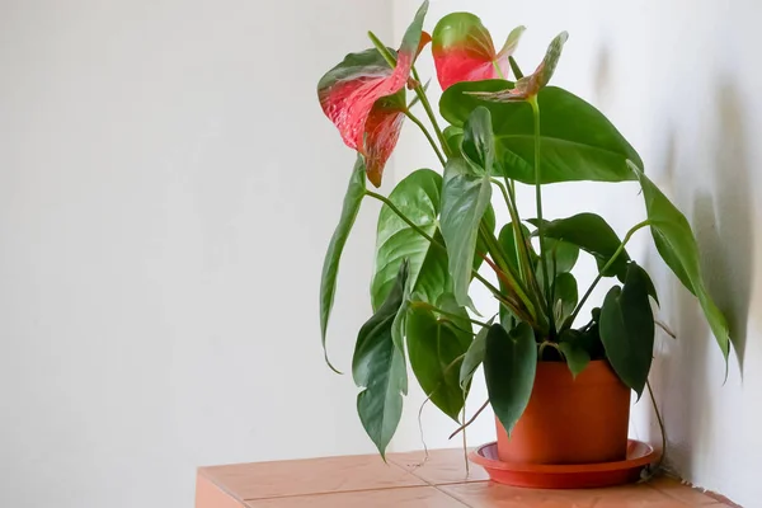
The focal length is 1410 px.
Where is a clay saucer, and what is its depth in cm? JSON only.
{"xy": [565, 470], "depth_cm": 128.3}
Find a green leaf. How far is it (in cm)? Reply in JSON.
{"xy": [338, 249], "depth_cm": 128.8}
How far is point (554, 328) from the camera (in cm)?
131.8
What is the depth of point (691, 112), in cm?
134.6
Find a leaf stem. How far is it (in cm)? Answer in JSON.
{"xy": [540, 212], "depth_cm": 129.9}
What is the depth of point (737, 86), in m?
1.27
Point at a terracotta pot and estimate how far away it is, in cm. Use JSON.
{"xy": [570, 418], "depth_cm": 129.6}
